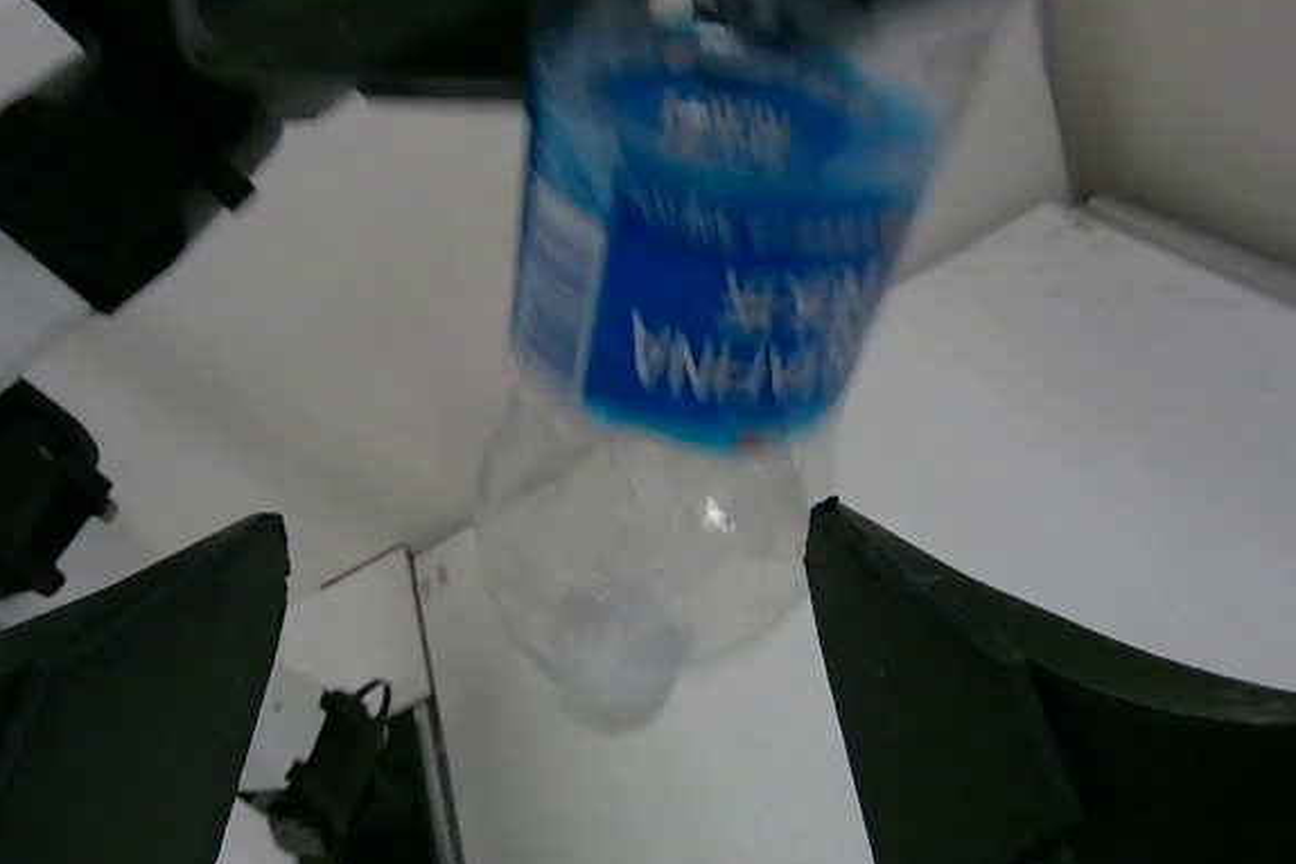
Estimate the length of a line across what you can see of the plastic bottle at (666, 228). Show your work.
Actual size: about 5.3 cm
Edges: (528, 174), (875, 310)
Size in pixels = sqrt((875 - 528)^2 + (310 - 174)^2) = 373 px
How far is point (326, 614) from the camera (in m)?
0.850
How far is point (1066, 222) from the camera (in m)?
0.810
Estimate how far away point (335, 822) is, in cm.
54.5
